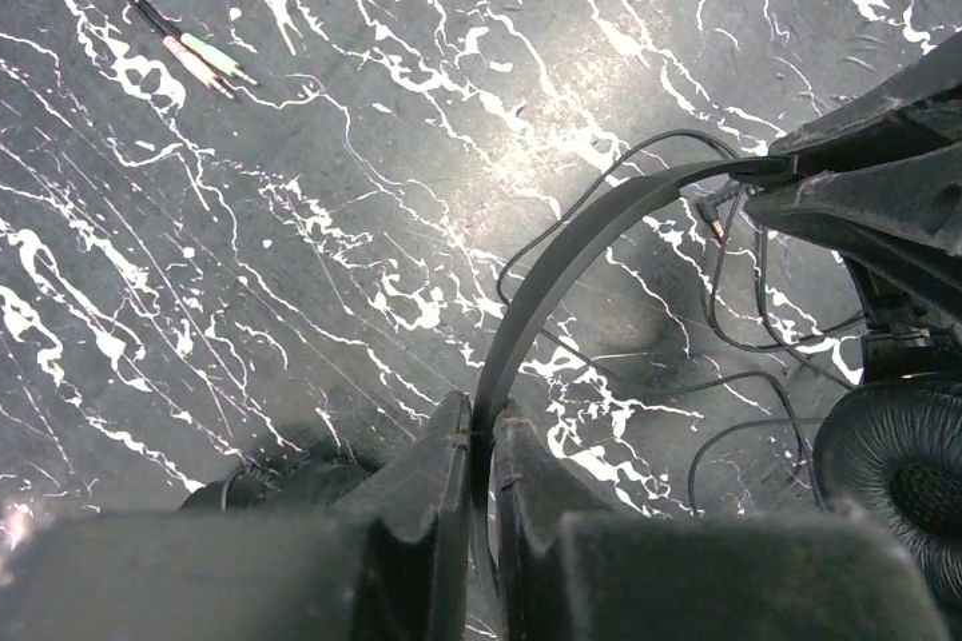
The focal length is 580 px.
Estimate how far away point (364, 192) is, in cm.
32.8
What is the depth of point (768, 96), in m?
0.306
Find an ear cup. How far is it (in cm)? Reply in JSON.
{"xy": [937, 453], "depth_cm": 15.5}
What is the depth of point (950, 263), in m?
0.114
